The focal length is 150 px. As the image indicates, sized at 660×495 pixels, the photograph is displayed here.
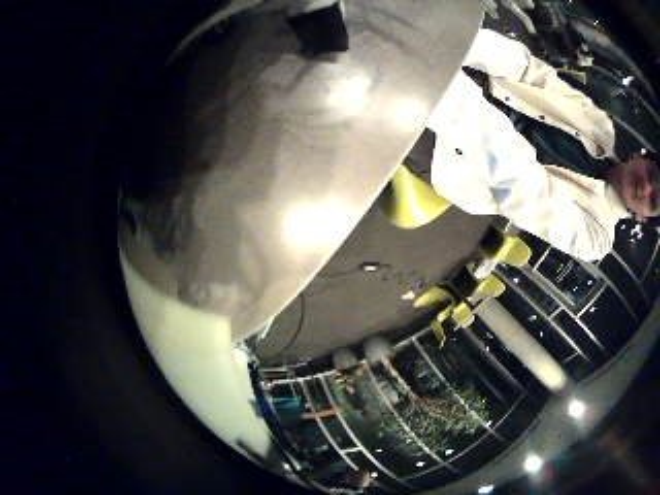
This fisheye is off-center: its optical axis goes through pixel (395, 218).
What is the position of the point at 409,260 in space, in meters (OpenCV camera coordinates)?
(0.142, 0.445, 1.570)

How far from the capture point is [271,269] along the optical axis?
8.3cm

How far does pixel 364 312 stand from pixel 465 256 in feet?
5.694

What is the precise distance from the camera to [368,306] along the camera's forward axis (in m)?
1.649

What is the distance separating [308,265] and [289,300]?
4.2cm

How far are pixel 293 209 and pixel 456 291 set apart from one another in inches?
110.48

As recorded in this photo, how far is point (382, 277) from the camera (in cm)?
148.4

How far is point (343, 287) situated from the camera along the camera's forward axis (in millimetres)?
1278

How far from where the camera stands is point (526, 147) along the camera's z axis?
6.46 inches

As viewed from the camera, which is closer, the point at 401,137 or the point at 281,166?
the point at 281,166

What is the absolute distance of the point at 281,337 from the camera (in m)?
1.229

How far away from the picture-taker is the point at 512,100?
26.0cm

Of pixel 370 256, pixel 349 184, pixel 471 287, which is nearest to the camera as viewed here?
pixel 349 184

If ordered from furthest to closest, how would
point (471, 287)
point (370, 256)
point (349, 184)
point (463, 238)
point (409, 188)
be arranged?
1. point (471, 287)
2. point (463, 238)
3. point (370, 256)
4. point (409, 188)
5. point (349, 184)

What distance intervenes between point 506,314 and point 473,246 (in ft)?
6.214

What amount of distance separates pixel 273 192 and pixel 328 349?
2974 mm

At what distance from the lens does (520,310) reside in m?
3.409

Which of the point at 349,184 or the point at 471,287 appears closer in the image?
the point at 349,184

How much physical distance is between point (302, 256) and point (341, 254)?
1081mm

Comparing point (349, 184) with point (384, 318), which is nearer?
point (349, 184)

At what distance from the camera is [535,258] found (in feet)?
9.942

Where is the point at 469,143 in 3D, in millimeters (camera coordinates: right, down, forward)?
(106, -107, 196)

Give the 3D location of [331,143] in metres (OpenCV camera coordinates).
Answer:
(-0.032, -0.038, 0.070)
